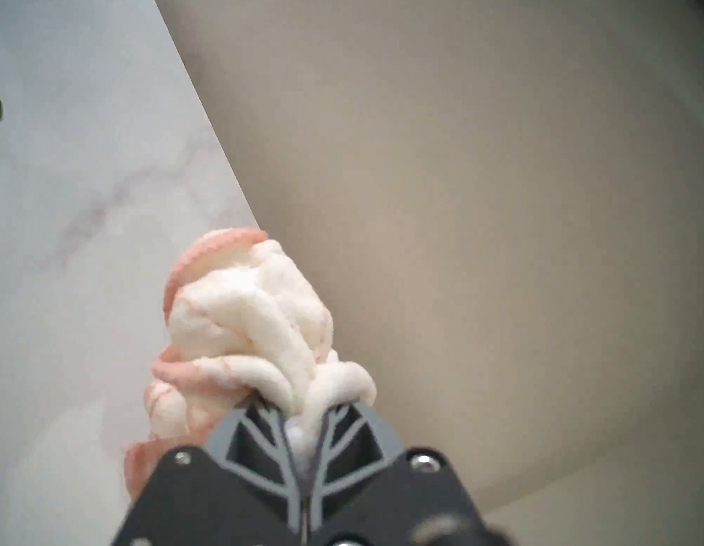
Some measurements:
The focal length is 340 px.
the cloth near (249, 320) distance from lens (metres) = 0.096
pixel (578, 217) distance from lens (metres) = 0.965
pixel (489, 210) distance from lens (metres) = 0.960
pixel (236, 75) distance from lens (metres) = 0.934
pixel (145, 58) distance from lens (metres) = 0.508
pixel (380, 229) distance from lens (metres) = 0.960
